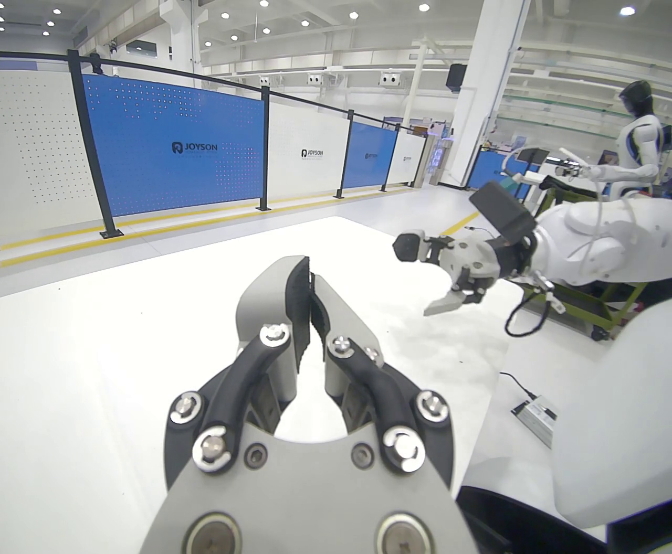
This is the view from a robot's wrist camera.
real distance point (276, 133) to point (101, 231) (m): 1.83
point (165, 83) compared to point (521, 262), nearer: point (521, 262)
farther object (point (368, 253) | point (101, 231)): point (101, 231)
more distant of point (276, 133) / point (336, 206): point (336, 206)
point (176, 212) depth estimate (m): 2.24
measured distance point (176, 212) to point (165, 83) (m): 0.98
